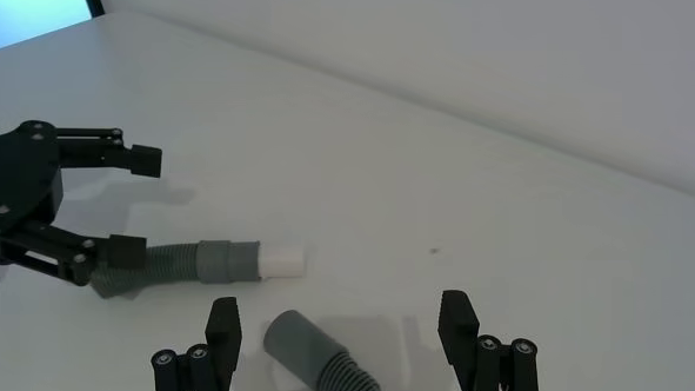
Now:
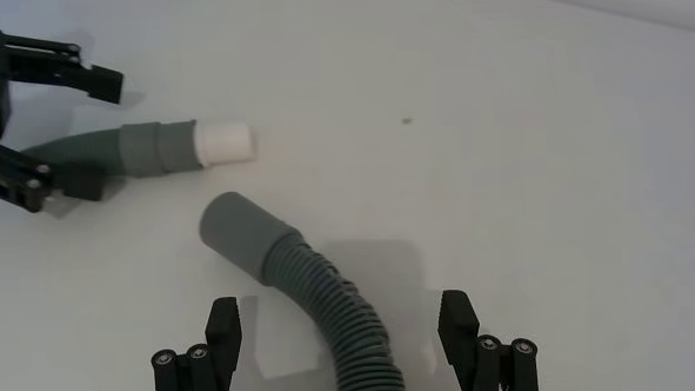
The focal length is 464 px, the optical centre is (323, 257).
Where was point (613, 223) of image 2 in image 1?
[609, 359]
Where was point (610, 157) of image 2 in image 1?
[607, 299]
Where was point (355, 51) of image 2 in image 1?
[392, 184]
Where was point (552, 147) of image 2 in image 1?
[558, 287]
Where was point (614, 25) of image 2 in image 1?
[610, 182]
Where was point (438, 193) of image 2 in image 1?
hidden
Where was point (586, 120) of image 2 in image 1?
[587, 265]
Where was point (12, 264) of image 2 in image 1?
[90, 349]
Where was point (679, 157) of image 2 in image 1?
[665, 305]
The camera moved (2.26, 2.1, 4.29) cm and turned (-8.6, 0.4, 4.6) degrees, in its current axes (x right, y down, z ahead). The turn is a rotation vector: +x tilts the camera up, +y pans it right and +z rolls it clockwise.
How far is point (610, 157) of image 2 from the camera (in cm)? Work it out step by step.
In image 1: (607, 299)
Lens distortion: small
With the camera's turn undone = (607, 299) rotated by (8.6, -0.4, -4.6) degrees = (603, 207)
Parallax in y = 207 − 157 = 50 px
Pixels from centre = 207 − 257 = -50 px
Depth = (focal length × move down − pixels from centre × move ahead) / parallax = (464 × 2.1 − (-50) × 4.29) / 50 = (974.4 − (-214.5)) / 50 = 1188.9 / 50 = 23.8 cm
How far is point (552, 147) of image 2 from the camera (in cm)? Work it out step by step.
In image 1: (558, 287)
Lens distortion: small
With the camera's turn undone = (558, 287) rotated by (8.6, -0.4, -4.6) degrees = (554, 198)
Parallax in y = 198 − 147 = 51 px
Pixels from centre = 198 − 257 = -59 px
Depth = (focal length × move down − pixels from centre × move ahead) / parallax = (464 × 2.1 − (-59) × 4.29) / 51 = (974.4 − (-253.11)) / 51 = 1227.51 / 51 = 24.1 cm
